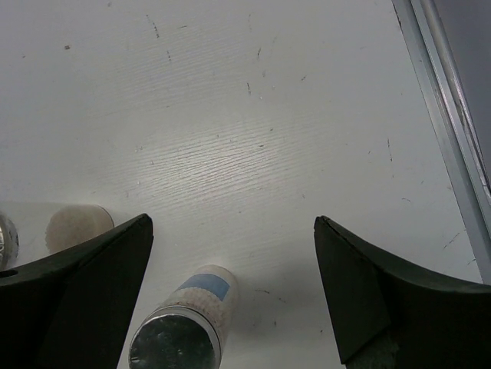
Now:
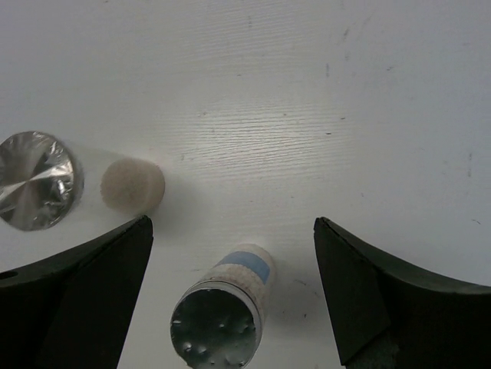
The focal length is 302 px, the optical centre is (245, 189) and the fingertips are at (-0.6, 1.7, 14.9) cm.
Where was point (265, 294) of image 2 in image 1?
[225, 311]
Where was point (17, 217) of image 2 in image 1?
out of view
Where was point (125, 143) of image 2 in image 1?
[65, 191]
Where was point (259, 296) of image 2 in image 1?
[218, 314]
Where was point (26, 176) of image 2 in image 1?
out of view
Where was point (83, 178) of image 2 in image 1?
[16, 235]
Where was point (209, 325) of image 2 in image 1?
[167, 353]
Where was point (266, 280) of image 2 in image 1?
[224, 297]
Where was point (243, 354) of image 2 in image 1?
out of view
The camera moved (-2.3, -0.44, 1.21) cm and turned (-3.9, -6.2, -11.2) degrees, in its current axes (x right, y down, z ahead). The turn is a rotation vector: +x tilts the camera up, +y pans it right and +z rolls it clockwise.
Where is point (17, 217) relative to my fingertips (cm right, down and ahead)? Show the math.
Same point in image 1: out of view, so can't triangulate
Depth ~ 20.2 cm
Right of the camera ~ -15.5 cm
Down from the camera ~ 1.9 cm
From the fingertips = (right, down, depth) - fingertips = (-15.5, 1.9, 20.2) - (-0.6, 1.7, 14.9) = (-14.9, 0.2, 5.3) cm
Between the fingers? no
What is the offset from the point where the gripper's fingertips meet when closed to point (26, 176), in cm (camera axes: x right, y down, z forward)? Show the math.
Same point in image 1: out of view, so can't triangulate
Depth ~ 20.1 cm
Right of the camera ~ -14.8 cm
Down from the camera ~ -0.9 cm
From the fingertips = (right, down, depth) - fingertips = (-14.8, -0.9, 20.1) - (-0.6, 1.7, 14.9) = (-14.2, -2.6, 5.2) cm
Between the fingers? no
